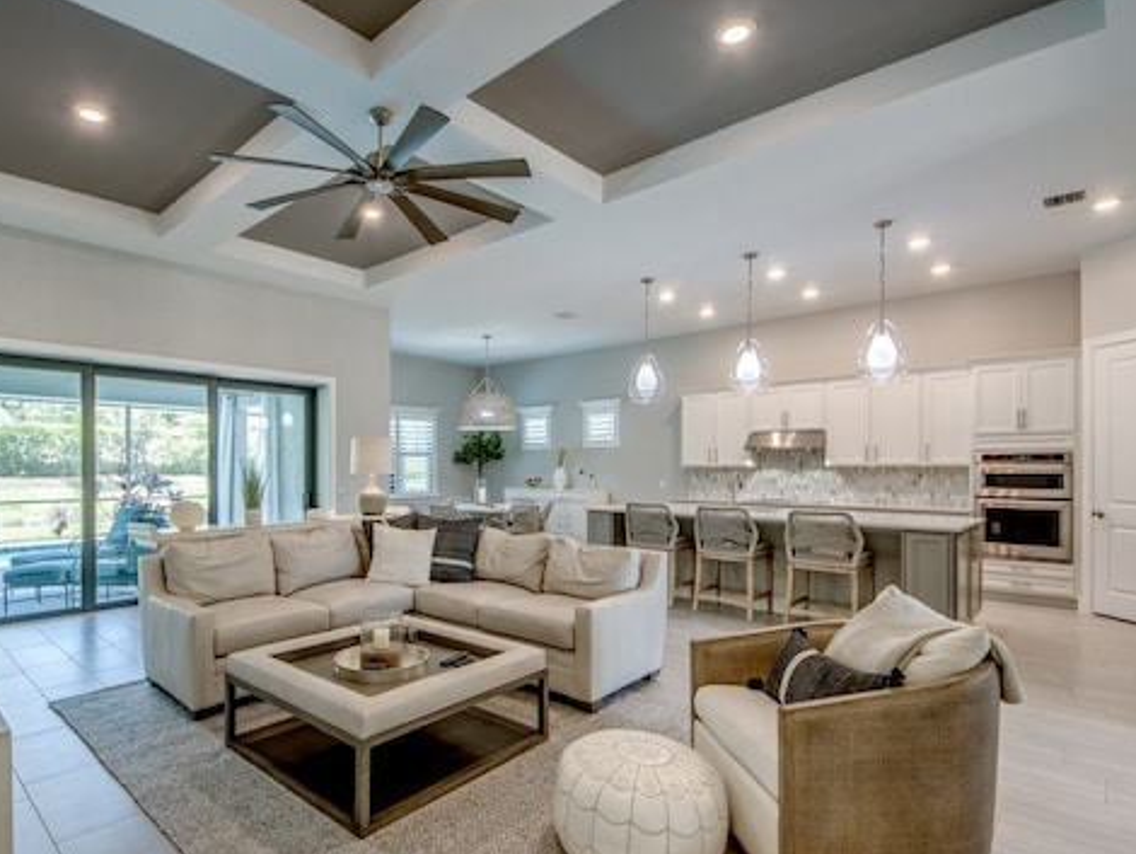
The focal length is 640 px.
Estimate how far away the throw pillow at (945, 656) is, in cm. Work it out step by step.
Opposite edges: (902, 673), (990, 636)
Physical span ≈ 27.9 cm
Span in pixels = √((990 - 902)² + (673 - 636)²) = 95 px
Depth = focal length × physical span / span in pixels = 640 × 27.9 / 95 = 188.0 cm
